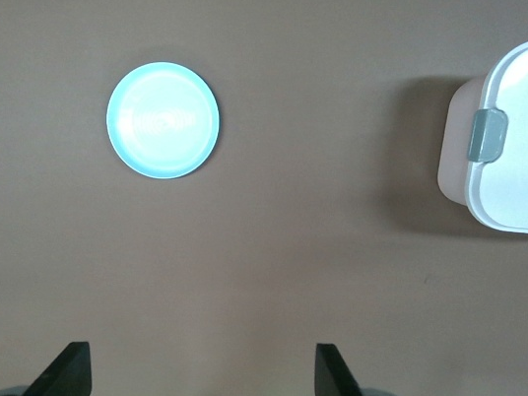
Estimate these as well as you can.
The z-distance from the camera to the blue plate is 63.0 cm.
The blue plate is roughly 18.4 cm across.
